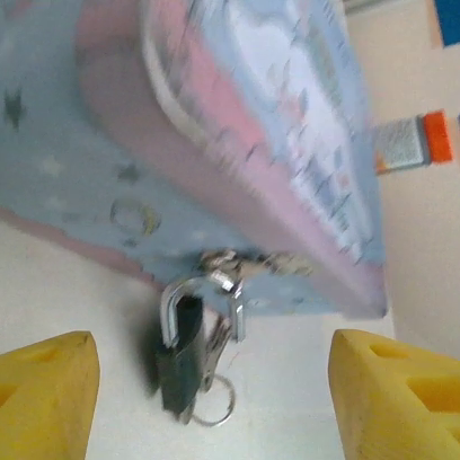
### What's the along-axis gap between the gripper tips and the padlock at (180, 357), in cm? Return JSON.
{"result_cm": 3.9}

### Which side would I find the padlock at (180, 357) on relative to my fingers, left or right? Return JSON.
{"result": "left"}

